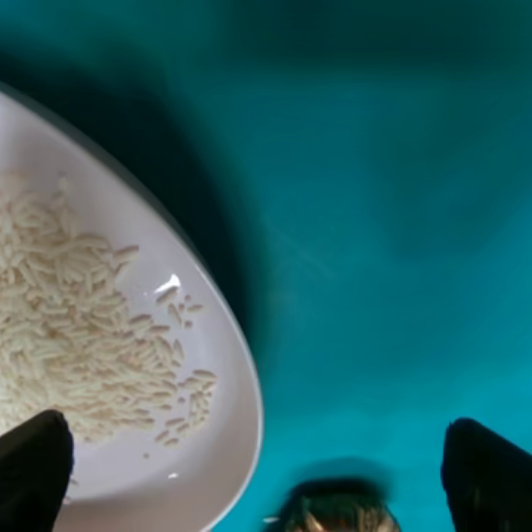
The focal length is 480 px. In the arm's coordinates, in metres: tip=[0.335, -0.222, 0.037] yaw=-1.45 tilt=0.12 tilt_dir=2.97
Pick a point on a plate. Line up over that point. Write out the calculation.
Plate: at (161, 466)
Going straight down, the gripper lands at: (260, 317)
Gap right in the image ≈ -0.032 m
Gap up in the image ≈ -0.064 m
Image right, in the arm's axes = (cos(yaw), sin(yaw)) = (cos(-1.45), sin(-1.45)) = (0.121, -0.993)
Image up, in the arm's axes = (-sin(yaw), cos(yaw)) = (0.993, 0.121)
Move = gap right × image right + gap up × image up = -0.032 × (0.121, -0.993) + (-0.064) × (0.993, 0.121) = (-0.067, 0.024) m
Target = tip + move = (0.335, -0.222) + (-0.067, 0.024) = (0.268, -0.198) m
Distance to move = √((-0.067)² + 0.024²) = 0.071 m
Lined up before the move (within 0.02 m)? 0.071 ≥ 0.02, so no
